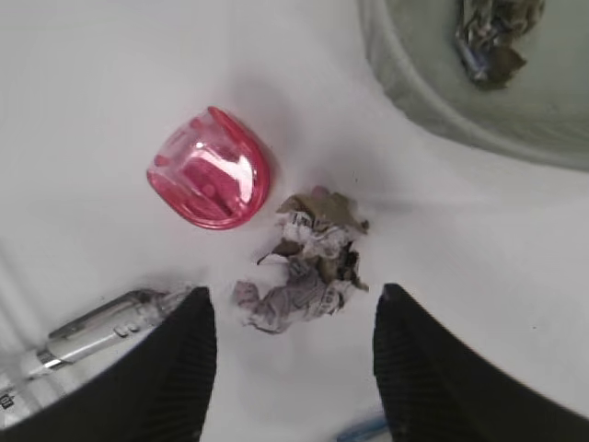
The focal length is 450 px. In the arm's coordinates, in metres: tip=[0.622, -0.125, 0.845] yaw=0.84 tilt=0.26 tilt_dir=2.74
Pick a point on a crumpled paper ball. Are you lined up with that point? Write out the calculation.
Crumpled paper ball: at (304, 267)
Spot straight below the gripper: (299, 256)
Gap right in the image ≈ 0.001 m
Gap up in the image ≈ -0.004 m
Image right, in the arm's axes = (cos(yaw), sin(yaw)) = (cos(0.84), sin(0.84)) = (0.667, 0.745)
Image up, in the arm's axes = (-sin(yaw), cos(yaw)) = (-0.745, 0.667)
Move = gap right * image right + gap up * image up = 0.001 * (0.667, 0.745) + (-0.004) * (-0.745, 0.667) = (0.004, -0.002) m
Goal = tip + move = (0.622, -0.125) + (0.004, -0.002) = (0.626, -0.127) m
Distance to move = sqrt(0.004^2 + (-0.002)^2) = 0.004 m
Lined up (within 0.02 m)? 0.004 < 0.02, so yes
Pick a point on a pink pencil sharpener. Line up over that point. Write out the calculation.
Pink pencil sharpener: at (210, 168)
Spot straight below the gripper: (299, 256)
Gap right in the image ≈ -0.032 m
Gap up in the image ≈ 0.031 m
Image right, in the arm's axes = (cos(yaw), sin(yaw)) = (cos(0.84), sin(0.84)) = (0.667, 0.745)
Image up, in the arm's axes = (-sin(yaw), cos(yaw)) = (-0.745, 0.667)
Move = gap right * image right + gap up * image up = -0.032 * (0.667, 0.745) + 0.031 * (-0.745, 0.667) = (-0.044, -0.003) m
Goal = tip + move = (0.622, -0.125) + (-0.044, -0.003) = (0.578, -0.128) m
Distance to move = sqrt((-0.044)^2 + (-0.003)^2) = 0.044 m
Lined up before the move (within 0.02 m)? 0.044 >= 0.02, so no
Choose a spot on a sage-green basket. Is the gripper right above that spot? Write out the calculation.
Sage-green basket: at (414, 87)
Spot straight below the gripper: (299, 256)
Gap right in the image ≈ 0.041 m
Gap up in the image ≈ 0.059 m
Image right, in the arm's axes = (cos(yaw), sin(yaw)) = (cos(0.84), sin(0.84)) = (0.667, 0.745)
Image up, in the arm's axes = (-sin(yaw), cos(yaw)) = (-0.745, 0.667)
Move = gap right * image right + gap up * image up = 0.041 * (0.667, 0.745) + 0.059 * (-0.745, 0.667) = (-0.017, 0.070) m
Goal = tip + move = (0.622, -0.125) + (-0.017, 0.070) = (0.605, -0.055) m
Distance to move = sqrt((-0.017)^2 + 0.070^2) = 0.072 m
Lined up (within 0.02 m)? 0.072 >= 0.02, so no
